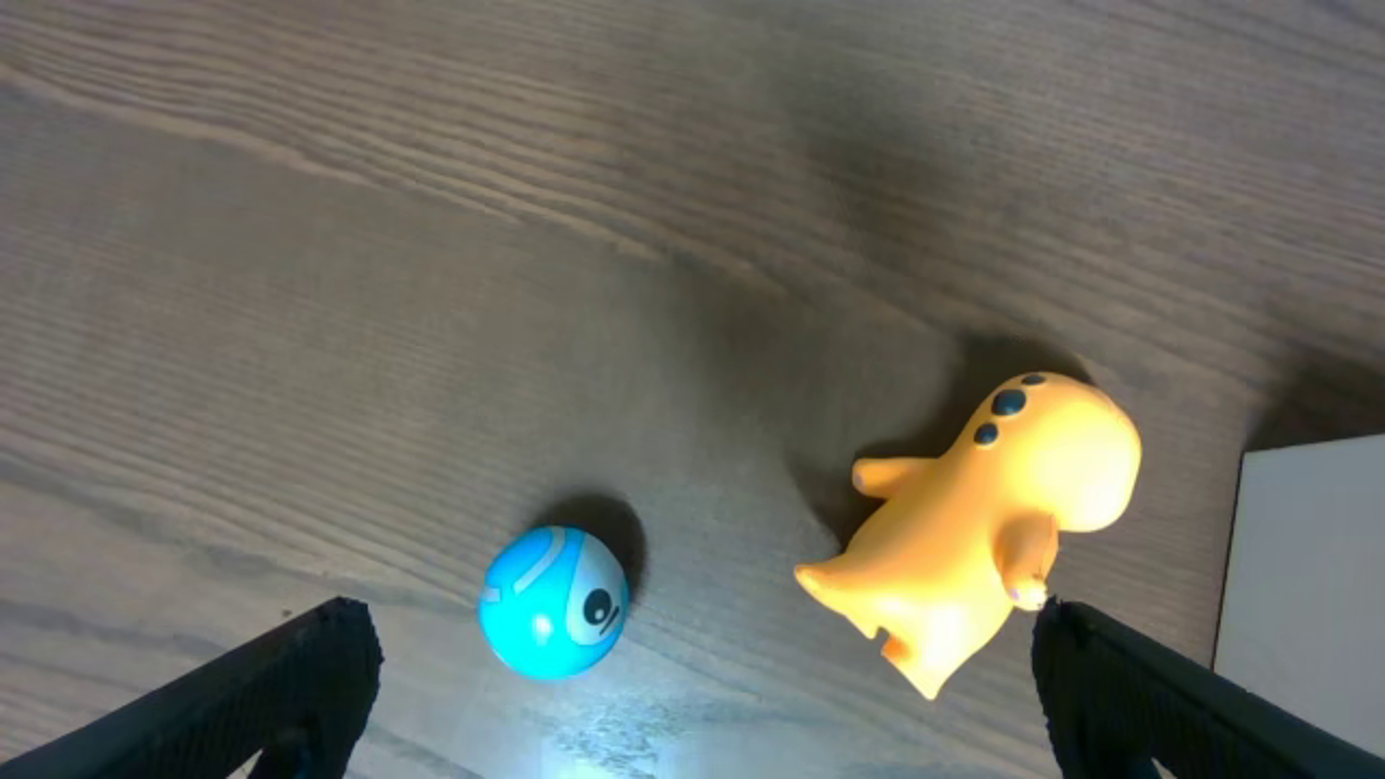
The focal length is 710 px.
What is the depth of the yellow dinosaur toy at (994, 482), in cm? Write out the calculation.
True size ≈ 12.8 cm
Edges: (862, 631), (1082, 384)
Apparent size = √((1082 − 862)² + (631 − 384)²) = 331 px
Depth = focal length × true size ÷ apparent size = 710 × 12.8 ÷ 331 = 27.5 cm
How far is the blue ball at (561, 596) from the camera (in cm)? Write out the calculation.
True size ≈ 5.6 cm
Edges: (492, 643), (616, 561)
Apparent size = √((616 − 492)² + (643 − 561)²) = 149 px
Depth = focal length × true size ÷ apparent size = 710 × 5.6 ÷ 149 = 26.7 cm
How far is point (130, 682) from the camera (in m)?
0.318
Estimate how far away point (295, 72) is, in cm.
37.6
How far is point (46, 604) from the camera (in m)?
0.325
